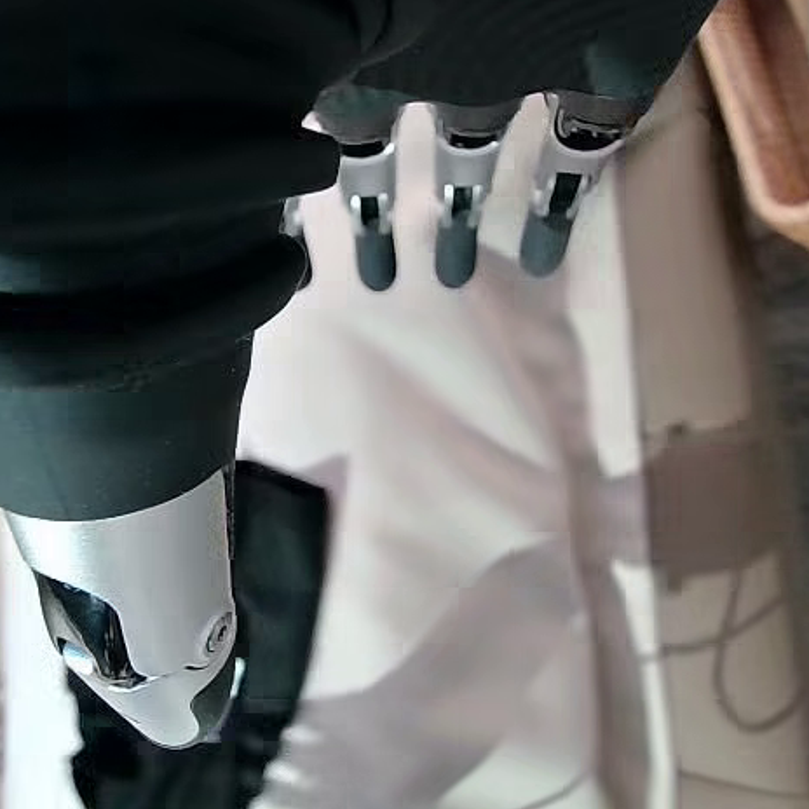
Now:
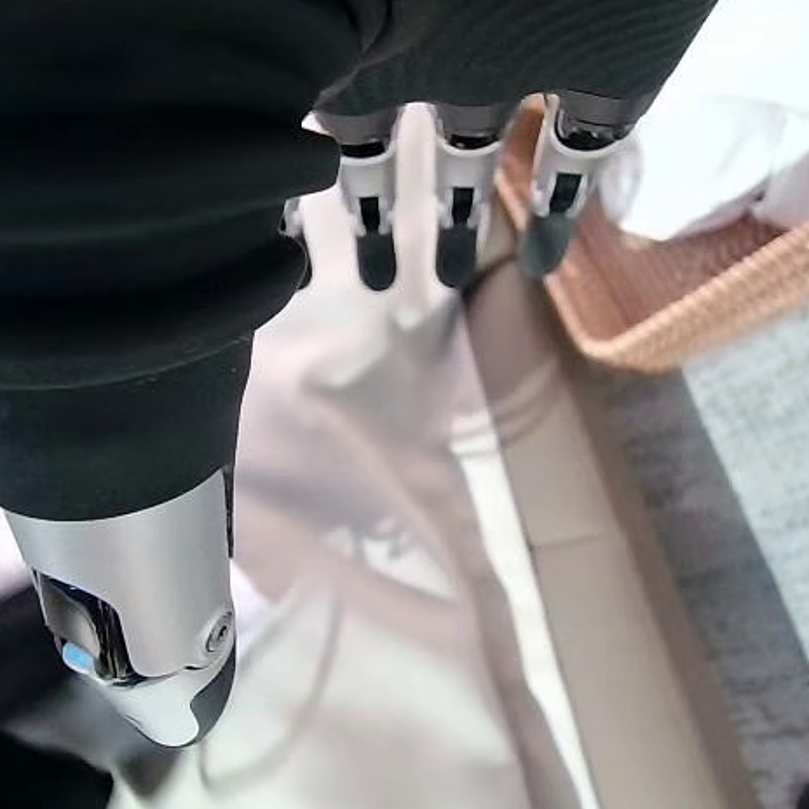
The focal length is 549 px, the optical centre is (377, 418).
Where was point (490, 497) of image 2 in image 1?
[609, 377]
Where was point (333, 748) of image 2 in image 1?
[415, 581]
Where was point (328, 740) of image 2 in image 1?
[411, 573]
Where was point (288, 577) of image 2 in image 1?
[390, 420]
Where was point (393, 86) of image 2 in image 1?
on the gripper
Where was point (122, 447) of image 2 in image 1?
on the gripper
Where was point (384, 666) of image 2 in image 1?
[473, 519]
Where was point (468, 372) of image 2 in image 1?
[609, 237]
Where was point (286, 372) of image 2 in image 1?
[413, 209]
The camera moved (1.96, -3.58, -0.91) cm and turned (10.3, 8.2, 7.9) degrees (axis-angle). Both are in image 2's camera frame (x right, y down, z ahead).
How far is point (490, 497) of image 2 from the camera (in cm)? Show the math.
In image 1: (609, 377)
Lens distortion: small
Without the rotation = (609, 377) rotated by (-10.3, -8.2, -7.9) degrees = (520, 451)
Parallax in y = 451 − 497 = -46 px
Pixels from centre = 451 − 418 = 33 px
Depth = (focal length × move down − pixels from centre × move ahead) ÷ parallax = (549 × (-3.58) − 33 × (-0.91)) ÷ (-46) = (-1965.42 − (-30.03)) ÷ (-46) = -1935.39 ÷ (-46) = 42.1 cm
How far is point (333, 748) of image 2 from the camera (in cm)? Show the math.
In image 1: (415, 581)
Lens distortion: small
Without the rotation = (415, 581) rotated by (-10.3, -8.2, -7.9) degrees = (367, 693)
Parallax in y = 693 − 748 = -55 px
Pixels from centre = 693 − 418 = 275 px
Depth = (focal length × move down − pixels from centre × move ahead) ÷ parallax = (549 × (-3.58) − 275 × (-0.91)) ÷ (-55) = (-1965.42 − (-250.25)) ÷ (-55) = -1715.17 ÷ (-55) = 31.2 cm
